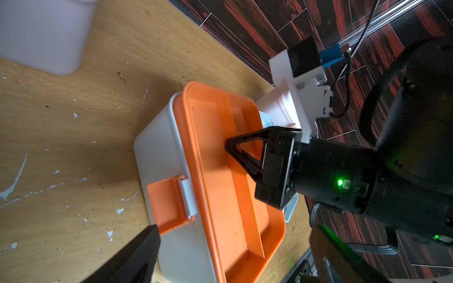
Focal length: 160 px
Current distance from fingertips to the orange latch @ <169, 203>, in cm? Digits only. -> 6.9
